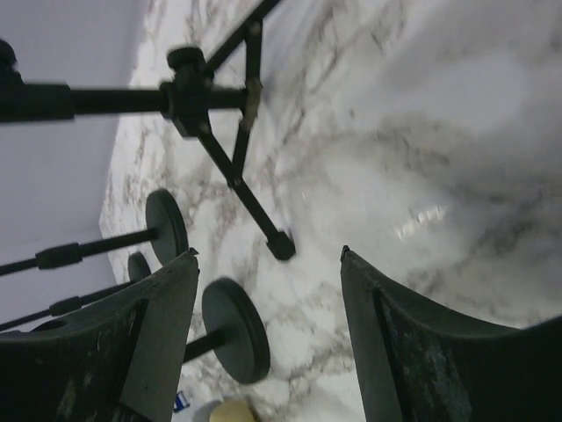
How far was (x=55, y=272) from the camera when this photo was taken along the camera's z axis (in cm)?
87.0

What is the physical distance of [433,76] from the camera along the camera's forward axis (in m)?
0.15

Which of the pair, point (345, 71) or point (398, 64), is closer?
point (398, 64)

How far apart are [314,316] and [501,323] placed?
128 millimetres

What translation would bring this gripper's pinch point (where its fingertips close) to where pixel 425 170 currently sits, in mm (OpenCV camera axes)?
(71, -39, 9)

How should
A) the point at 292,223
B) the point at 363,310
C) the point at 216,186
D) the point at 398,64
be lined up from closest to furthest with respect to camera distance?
the point at 363,310 → the point at 398,64 → the point at 292,223 → the point at 216,186

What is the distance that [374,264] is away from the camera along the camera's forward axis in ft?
0.64

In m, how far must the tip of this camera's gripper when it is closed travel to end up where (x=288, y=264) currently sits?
0.11

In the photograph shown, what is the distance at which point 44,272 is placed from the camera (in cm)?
85.9

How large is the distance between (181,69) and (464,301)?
0.19 metres

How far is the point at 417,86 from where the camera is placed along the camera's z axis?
0.15 meters

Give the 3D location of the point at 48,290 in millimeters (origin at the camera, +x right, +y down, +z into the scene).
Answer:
(-585, 193, 850)

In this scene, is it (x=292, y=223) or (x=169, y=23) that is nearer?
(x=292, y=223)

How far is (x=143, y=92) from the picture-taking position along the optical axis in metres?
0.19

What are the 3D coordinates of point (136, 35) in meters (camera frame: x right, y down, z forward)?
(-0.176, -0.212, 0.409)

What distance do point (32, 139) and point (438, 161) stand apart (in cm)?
59.7

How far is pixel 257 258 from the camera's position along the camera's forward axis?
0.970 ft

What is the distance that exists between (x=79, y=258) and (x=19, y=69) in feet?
0.77

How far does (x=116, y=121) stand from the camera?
561 millimetres

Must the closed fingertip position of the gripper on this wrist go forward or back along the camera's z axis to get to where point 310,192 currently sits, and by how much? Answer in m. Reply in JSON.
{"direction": "forward", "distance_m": 0.075}

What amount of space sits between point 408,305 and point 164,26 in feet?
1.20

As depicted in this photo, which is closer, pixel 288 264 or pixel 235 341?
pixel 288 264

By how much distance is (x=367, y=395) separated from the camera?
0.11 metres

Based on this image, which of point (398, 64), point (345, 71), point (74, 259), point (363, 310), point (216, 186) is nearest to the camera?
point (363, 310)

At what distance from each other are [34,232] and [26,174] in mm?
297

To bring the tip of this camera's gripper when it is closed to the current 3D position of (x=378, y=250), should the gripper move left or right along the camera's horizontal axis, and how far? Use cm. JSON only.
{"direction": "right", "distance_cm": 5.8}

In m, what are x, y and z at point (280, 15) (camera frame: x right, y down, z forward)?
(-0.002, -0.121, 0.211)
